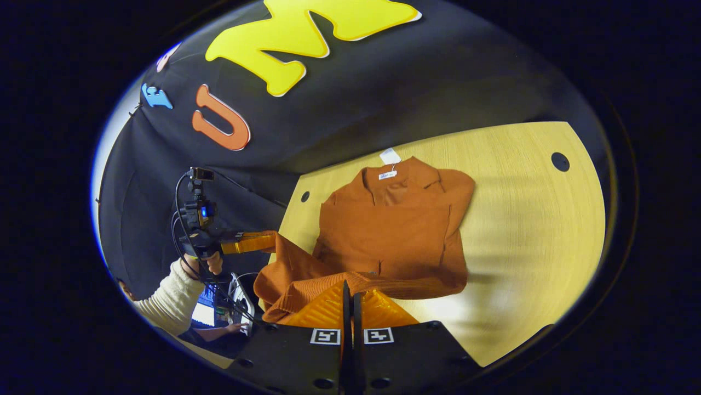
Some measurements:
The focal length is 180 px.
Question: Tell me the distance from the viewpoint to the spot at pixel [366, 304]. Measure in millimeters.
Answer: 97 mm.

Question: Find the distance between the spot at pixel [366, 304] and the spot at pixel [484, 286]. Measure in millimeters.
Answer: 268 mm.

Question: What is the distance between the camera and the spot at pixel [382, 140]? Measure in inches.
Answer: 18.7 in.

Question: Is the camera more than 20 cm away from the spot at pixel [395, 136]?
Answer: Yep.

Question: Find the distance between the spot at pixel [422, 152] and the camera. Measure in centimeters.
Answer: 44.5 cm.

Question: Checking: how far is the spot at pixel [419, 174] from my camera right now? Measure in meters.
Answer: 0.400 m.

